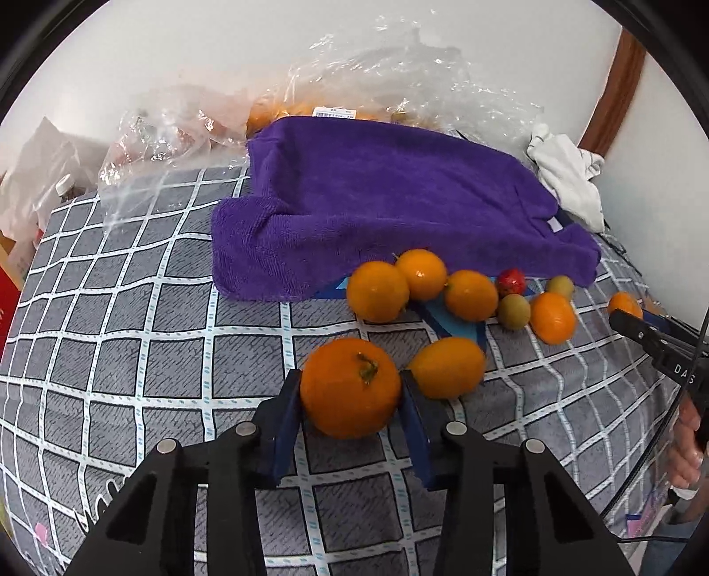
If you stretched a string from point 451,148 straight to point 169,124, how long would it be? around 34.3 cm
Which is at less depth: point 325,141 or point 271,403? point 271,403
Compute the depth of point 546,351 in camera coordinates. around 16.0 cm
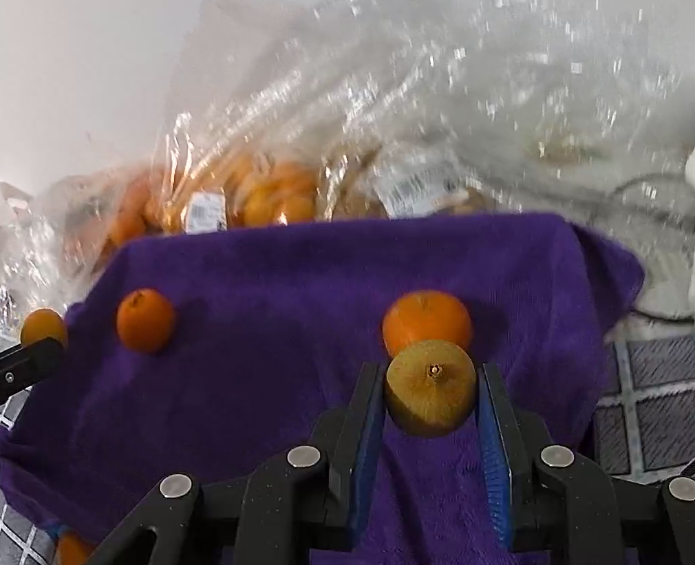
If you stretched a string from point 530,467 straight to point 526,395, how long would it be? around 9.5 cm
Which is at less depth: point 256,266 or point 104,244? point 256,266
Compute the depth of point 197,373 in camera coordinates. around 24.2 cm
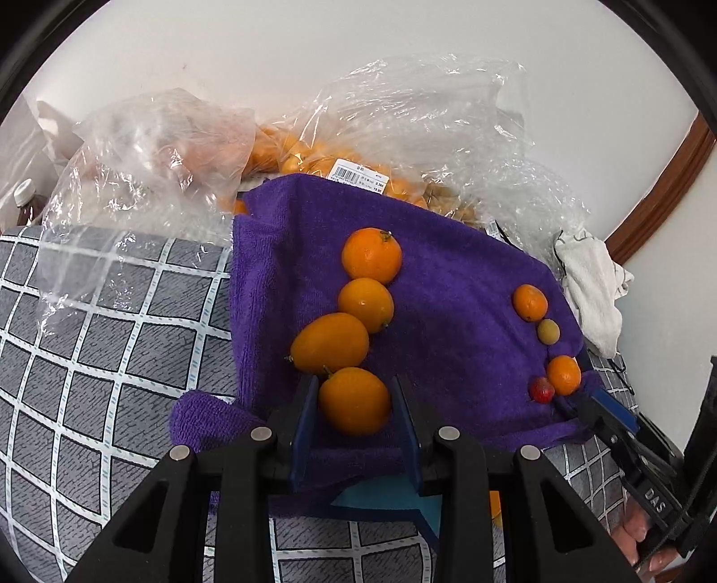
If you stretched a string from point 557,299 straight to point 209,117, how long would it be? around 43.1 cm
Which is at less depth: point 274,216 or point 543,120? point 274,216
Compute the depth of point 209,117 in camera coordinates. around 18.8 cm
